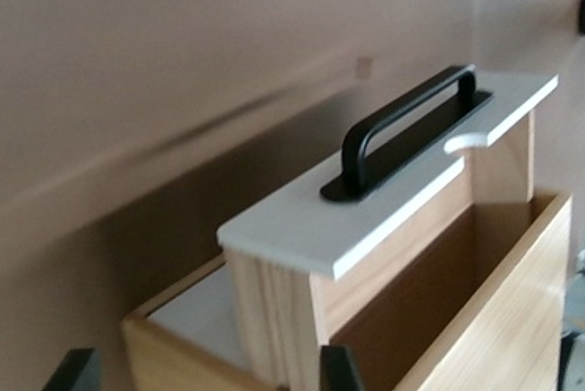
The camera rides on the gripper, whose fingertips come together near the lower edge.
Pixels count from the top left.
how far is the handle near (364, 170) away from the gripper tips
Tell me briefly.
About 8.2 inches straight-line.
